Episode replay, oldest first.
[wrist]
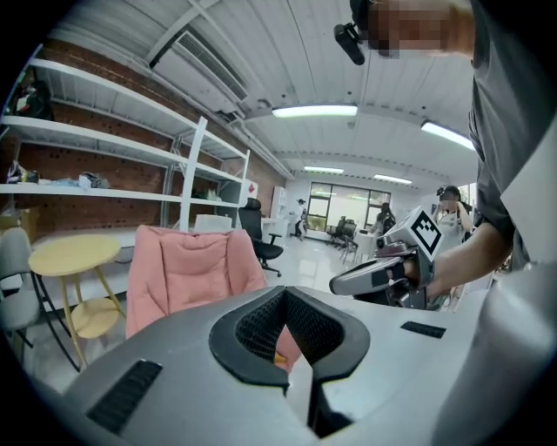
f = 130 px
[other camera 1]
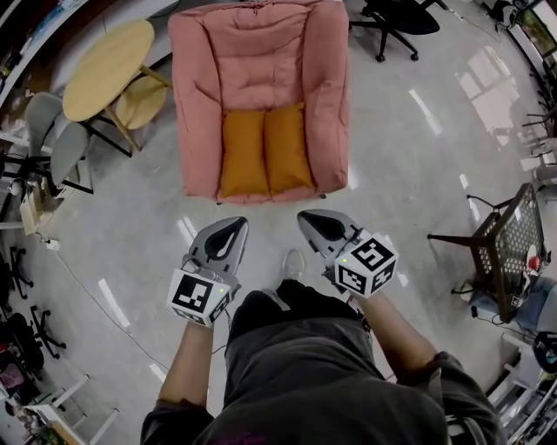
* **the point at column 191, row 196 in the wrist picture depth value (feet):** 5.0
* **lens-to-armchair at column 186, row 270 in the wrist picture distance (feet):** 1.9
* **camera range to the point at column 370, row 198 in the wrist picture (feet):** 14.5
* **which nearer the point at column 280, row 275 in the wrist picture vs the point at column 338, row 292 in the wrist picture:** point at column 338, row 292 in the wrist picture
